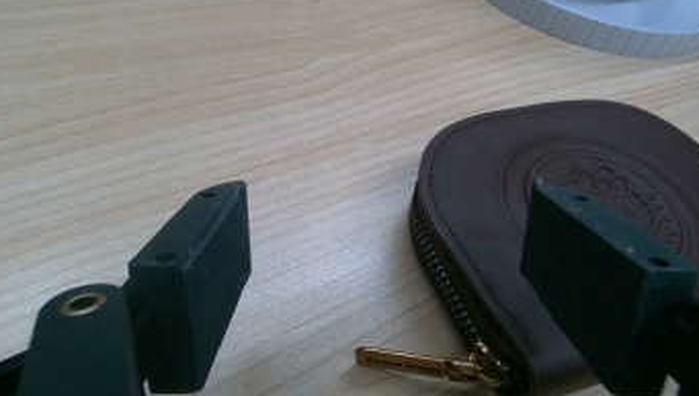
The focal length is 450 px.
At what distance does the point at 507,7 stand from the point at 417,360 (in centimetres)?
21.5

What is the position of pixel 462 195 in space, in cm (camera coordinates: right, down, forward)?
(3.3, -0.1, 13.3)

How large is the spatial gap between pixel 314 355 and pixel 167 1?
0.188 m

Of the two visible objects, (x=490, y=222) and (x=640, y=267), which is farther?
(x=490, y=222)

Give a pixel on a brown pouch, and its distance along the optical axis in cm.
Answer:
[486,200], 13.3 cm

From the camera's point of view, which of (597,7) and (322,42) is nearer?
(322,42)

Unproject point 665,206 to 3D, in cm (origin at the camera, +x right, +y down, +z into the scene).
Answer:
(9.8, 0.2, 13.8)

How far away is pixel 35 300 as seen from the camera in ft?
0.399

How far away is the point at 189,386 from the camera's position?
0.071m

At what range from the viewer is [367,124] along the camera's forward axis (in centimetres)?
18.2

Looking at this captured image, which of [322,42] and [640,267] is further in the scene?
[322,42]

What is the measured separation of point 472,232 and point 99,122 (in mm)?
139

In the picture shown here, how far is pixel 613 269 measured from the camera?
71mm

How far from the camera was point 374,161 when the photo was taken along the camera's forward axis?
170mm

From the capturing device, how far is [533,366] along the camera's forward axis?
104mm

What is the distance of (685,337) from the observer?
6.4cm

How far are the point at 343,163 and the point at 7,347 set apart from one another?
11.4 centimetres

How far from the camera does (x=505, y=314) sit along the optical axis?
0.111m
